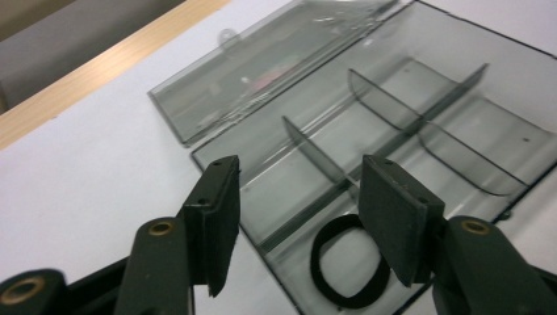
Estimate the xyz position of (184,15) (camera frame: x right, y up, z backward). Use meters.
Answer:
(-0.119, 0.183, -0.364)

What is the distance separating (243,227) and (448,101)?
0.503 ft

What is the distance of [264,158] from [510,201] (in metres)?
0.14

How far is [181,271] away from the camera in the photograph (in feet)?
0.18

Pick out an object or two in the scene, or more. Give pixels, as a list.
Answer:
- black ring (346,261)

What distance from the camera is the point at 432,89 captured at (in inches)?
8.08

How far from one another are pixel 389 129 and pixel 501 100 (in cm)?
7.5

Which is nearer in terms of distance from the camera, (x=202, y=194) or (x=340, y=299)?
(x=202, y=194)

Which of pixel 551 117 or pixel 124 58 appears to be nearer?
pixel 551 117

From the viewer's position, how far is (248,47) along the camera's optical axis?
0.879ft

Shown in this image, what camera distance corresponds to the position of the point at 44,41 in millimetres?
1529

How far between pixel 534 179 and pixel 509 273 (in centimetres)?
15.0

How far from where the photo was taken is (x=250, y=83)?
0.792 ft

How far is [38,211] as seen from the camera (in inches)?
8.42

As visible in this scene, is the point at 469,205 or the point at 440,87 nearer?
the point at 469,205

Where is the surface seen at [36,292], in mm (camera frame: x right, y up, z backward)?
(-44, -25, -51)

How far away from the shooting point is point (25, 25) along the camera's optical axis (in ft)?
3.57

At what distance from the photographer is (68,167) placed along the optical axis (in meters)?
0.23
